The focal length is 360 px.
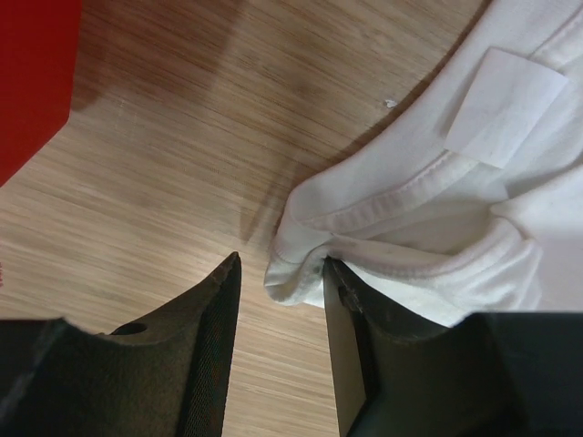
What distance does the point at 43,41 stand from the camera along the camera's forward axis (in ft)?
0.260

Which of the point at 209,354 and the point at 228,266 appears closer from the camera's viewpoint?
the point at 209,354

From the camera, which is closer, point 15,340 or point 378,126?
point 15,340

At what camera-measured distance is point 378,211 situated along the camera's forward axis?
5.27 inches

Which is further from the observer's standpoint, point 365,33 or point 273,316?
point 273,316

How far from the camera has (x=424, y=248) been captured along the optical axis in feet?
0.475

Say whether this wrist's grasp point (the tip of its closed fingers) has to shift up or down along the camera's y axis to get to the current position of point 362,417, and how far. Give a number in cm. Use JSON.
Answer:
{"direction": "down", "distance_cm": 2.4}

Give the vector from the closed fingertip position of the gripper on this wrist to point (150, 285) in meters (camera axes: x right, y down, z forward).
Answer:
(-0.066, 0.013, 0.024)

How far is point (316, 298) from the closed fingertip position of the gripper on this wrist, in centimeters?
2.9

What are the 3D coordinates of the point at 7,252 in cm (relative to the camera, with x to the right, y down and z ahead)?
(-13.1, 1.5, 16.3)

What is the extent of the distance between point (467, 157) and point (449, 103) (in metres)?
0.019

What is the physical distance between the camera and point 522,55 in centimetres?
10.5

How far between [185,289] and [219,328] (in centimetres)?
8.4

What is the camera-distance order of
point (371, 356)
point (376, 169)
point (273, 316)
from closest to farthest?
1. point (371, 356)
2. point (376, 169)
3. point (273, 316)

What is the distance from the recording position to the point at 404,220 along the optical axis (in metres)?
0.138

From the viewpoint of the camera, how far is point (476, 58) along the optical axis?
0.346 feet

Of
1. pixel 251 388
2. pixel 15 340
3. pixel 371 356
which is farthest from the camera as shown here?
pixel 251 388

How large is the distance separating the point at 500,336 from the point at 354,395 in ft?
0.189

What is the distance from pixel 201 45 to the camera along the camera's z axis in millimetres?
106

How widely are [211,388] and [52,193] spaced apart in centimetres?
10.7

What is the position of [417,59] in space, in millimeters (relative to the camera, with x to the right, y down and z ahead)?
(38, -48, 106)

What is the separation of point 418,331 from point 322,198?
7.1 centimetres

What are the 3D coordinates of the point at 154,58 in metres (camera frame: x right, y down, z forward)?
(-0.042, -0.050, 0.109)

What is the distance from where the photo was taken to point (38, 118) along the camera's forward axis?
0.301 feet

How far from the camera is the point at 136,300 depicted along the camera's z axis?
0.182 metres

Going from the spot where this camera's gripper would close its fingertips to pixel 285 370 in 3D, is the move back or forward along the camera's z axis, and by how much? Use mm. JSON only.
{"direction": "forward", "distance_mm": 72}

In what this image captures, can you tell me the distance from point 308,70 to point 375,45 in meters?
0.021
